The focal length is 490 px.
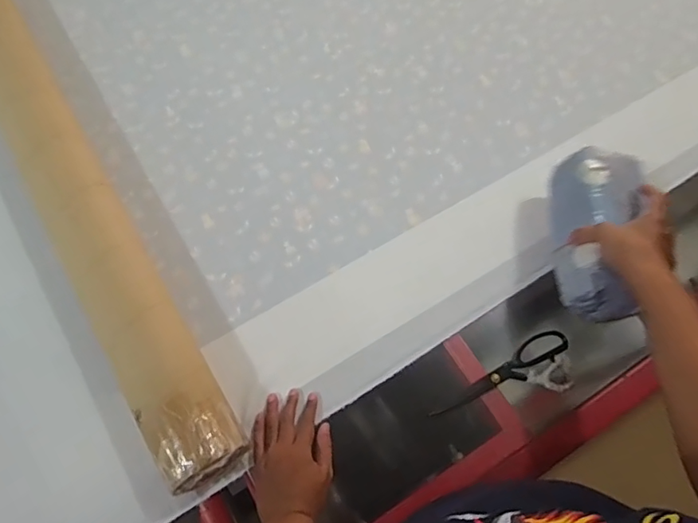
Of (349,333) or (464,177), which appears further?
(464,177)

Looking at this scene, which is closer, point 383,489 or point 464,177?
point 464,177

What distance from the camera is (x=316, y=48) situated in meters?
0.929

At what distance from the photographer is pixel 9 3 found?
828 millimetres

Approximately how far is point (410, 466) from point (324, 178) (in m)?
0.610

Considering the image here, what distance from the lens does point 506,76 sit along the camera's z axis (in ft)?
2.952

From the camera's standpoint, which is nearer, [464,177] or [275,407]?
[275,407]

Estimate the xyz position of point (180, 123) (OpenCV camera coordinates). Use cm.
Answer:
(-28.9, -23.6, 84.9)

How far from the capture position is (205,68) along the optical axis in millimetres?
898

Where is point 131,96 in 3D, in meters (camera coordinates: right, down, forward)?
(-0.382, -0.289, 0.867)

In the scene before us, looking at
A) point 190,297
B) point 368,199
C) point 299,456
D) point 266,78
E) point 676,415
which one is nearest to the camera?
point 676,415

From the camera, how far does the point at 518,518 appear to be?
435 millimetres

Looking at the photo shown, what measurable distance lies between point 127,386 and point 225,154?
1.330ft

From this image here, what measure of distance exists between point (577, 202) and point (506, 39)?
16.26 inches

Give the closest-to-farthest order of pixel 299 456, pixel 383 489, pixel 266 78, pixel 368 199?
pixel 299 456 → pixel 368 199 → pixel 266 78 → pixel 383 489

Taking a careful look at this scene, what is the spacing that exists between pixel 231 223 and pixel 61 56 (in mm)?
469

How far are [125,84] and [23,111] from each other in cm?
18.9

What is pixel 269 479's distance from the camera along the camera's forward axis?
23.94 inches

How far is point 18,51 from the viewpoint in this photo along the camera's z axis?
788 millimetres

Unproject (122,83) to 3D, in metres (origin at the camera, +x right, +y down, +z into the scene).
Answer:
(-0.401, -0.314, 0.875)

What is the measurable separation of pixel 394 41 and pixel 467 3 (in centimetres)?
17.2

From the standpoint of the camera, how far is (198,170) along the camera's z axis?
31.97 inches

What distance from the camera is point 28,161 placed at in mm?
694
